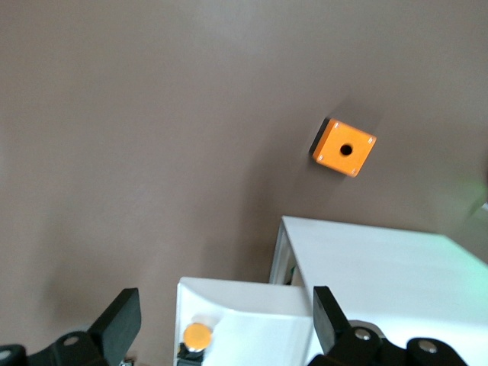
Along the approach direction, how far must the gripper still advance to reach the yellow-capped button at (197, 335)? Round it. 22 centimeters.
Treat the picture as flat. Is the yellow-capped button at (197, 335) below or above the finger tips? Below.
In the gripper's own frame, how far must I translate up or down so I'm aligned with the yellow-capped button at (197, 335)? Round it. 17 centimeters down.
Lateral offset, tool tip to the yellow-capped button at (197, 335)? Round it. 5 centimeters to the left.
